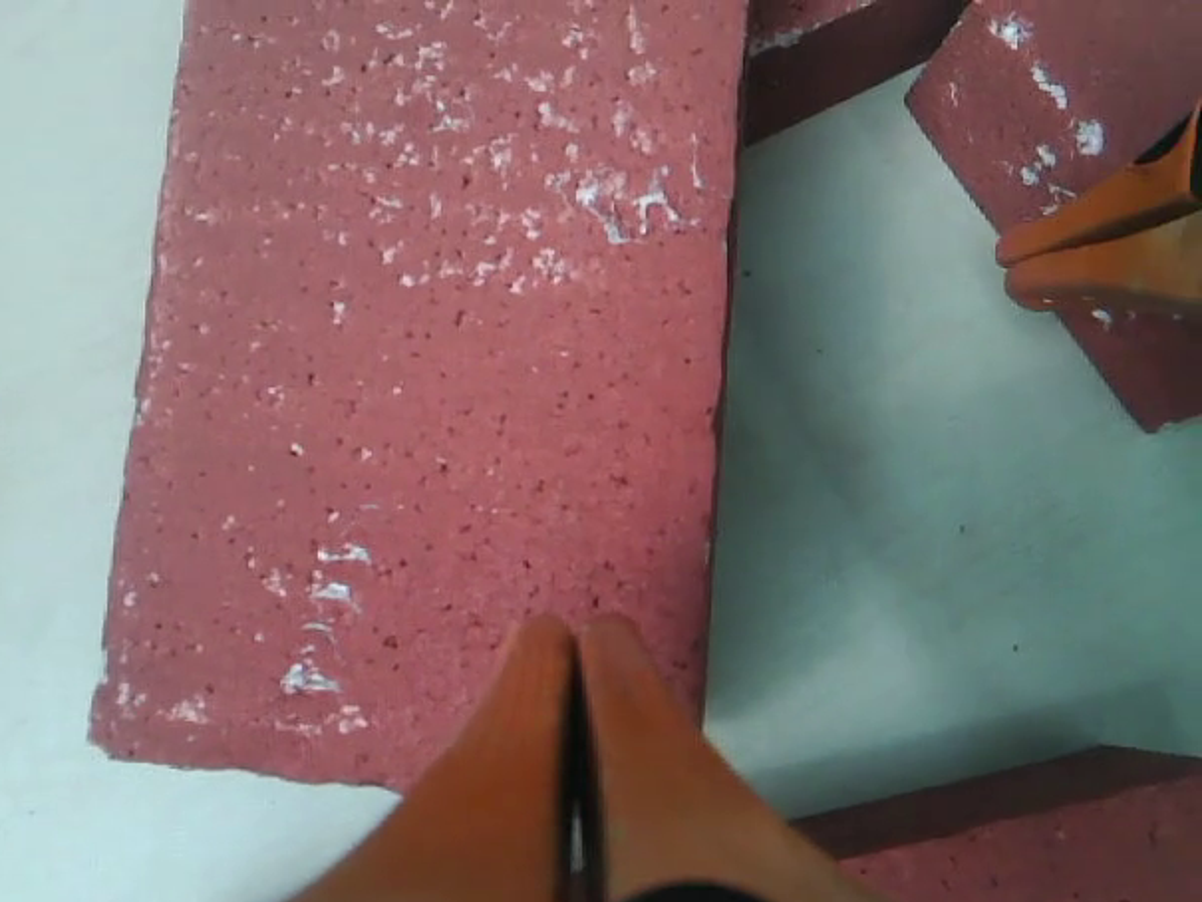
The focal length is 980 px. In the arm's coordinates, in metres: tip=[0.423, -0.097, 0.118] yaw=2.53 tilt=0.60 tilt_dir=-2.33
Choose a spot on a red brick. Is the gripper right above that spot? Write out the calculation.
Red brick: pixel (819, 50)
Going straight down, the gripper lands at: (518, 676)
Error right in the image ≈ 0.073 m
Error up in the image ≈ 0.155 m
Image right, in the arm's axes = (cos(yaw), sin(yaw)) = (cos(2.53), sin(2.53)) = (-0.819, 0.574)
Image up, in the arm's axes = (-sin(yaw), cos(yaw)) = (-0.574, -0.819)
Move = error right × image right + error up × image up = 0.073 × (-0.819, 0.574) + 0.155 × (-0.574, -0.819) = (-0.149, -0.085) m
Target = tip + move = (0.423, -0.097) + (-0.149, -0.085) = (0.274, -0.182) m
Length of the move = √((-0.149)² + (-0.085)²) = 0.172 m
Lined up (within 0.02 m)? 0.172 ≥ 0.02, so no
